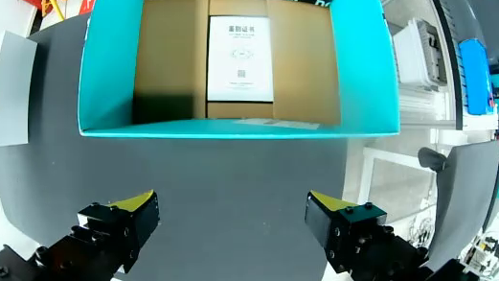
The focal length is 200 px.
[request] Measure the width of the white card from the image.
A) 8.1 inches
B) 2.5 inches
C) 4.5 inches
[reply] C)
